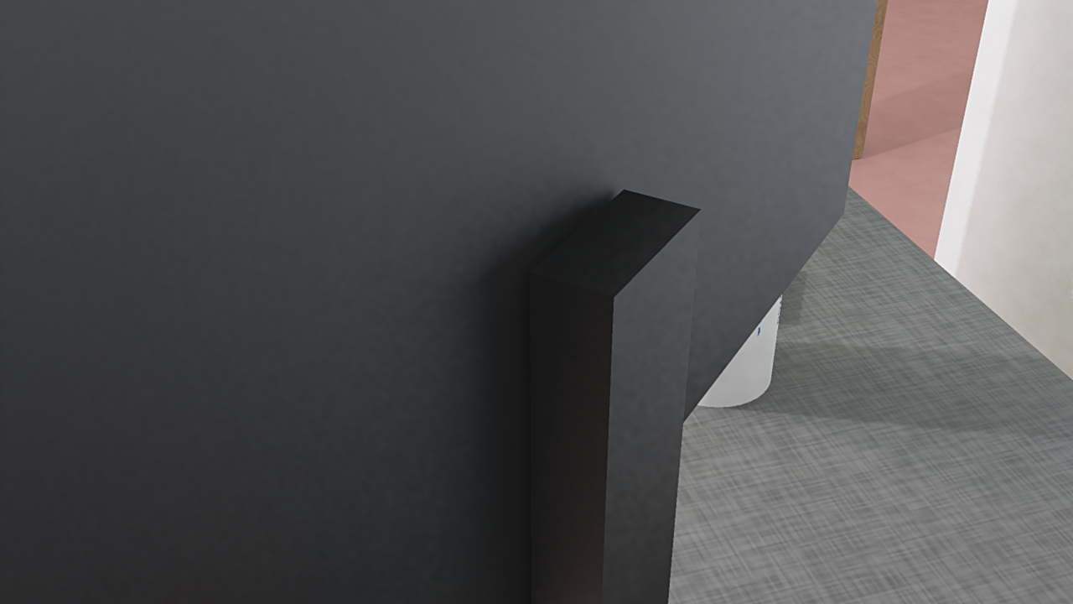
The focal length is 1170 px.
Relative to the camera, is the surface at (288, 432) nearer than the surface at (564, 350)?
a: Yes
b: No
a
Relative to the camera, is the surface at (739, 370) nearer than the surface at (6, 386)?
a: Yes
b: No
b
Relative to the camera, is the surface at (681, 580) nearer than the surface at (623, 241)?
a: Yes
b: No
b
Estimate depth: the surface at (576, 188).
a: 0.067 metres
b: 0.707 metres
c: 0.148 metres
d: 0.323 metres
d
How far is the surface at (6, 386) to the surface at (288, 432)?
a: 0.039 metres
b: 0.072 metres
b
